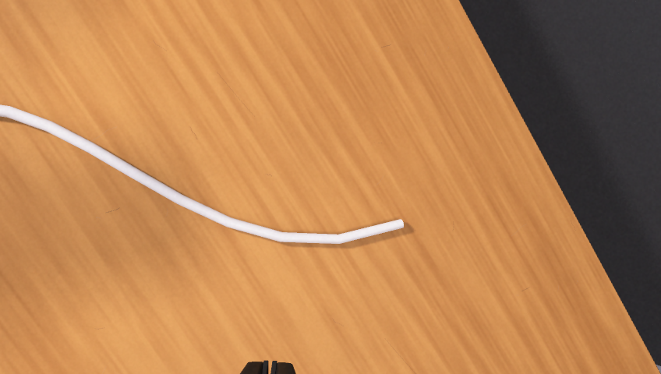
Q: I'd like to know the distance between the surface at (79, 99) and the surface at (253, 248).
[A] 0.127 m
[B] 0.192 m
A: [A] 0.127 m
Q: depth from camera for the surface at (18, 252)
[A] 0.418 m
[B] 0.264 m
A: [B] 0.264 m
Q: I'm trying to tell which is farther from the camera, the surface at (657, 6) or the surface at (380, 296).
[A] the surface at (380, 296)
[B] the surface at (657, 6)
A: [B] the surface at (657, 6)
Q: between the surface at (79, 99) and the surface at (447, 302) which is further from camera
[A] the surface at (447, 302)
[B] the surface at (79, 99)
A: [A] the surface at (447, 302)
